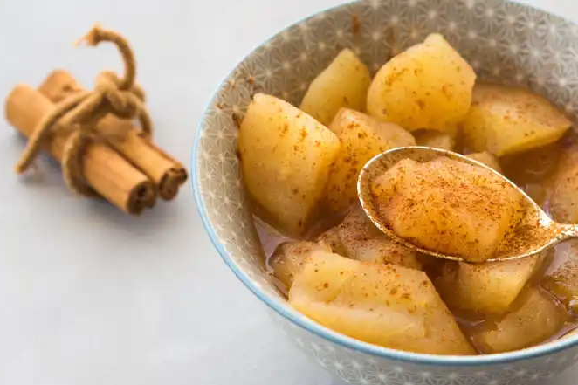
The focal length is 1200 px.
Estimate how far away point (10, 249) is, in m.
0.385
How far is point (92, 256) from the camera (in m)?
0.382
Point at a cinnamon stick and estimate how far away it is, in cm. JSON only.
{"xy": [94, 156], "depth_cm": 39.2}
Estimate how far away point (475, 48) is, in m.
0.373
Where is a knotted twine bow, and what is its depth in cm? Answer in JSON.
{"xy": [90, 113], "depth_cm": 39.4}
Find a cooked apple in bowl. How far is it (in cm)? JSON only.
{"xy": [434, 205], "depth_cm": 32.2}
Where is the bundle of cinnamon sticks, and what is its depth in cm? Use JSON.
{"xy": [105, 150], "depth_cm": 39.4}
